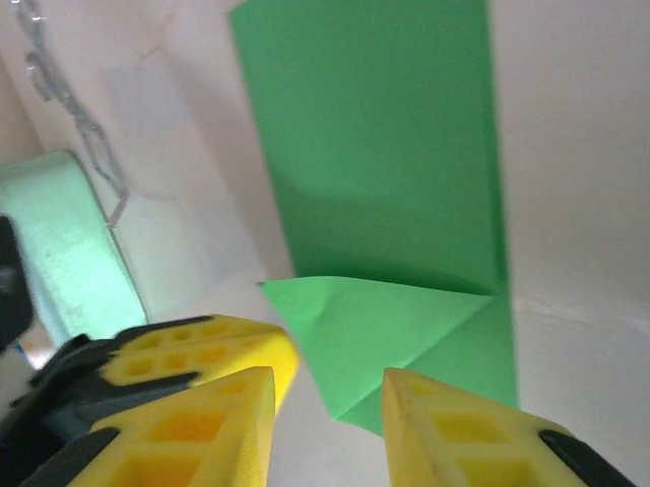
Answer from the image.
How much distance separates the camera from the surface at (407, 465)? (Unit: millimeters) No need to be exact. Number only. 67
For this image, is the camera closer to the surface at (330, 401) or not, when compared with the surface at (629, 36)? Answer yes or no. no
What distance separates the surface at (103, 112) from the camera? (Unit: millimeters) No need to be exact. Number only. 301
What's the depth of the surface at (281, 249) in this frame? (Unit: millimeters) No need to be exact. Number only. 191
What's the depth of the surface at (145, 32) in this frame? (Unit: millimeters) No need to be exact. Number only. 206
